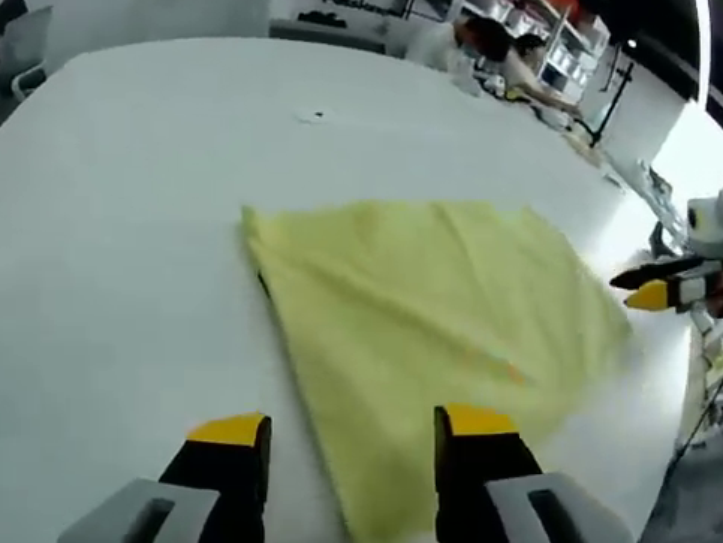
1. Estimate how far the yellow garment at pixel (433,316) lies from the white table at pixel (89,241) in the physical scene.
The distance is about 23.6 centimeters.
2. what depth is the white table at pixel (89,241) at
Roughly 15.2 centimeters from the viewpoint.
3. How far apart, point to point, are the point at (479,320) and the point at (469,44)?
Roughly 156.6 centimeters in a straight line.
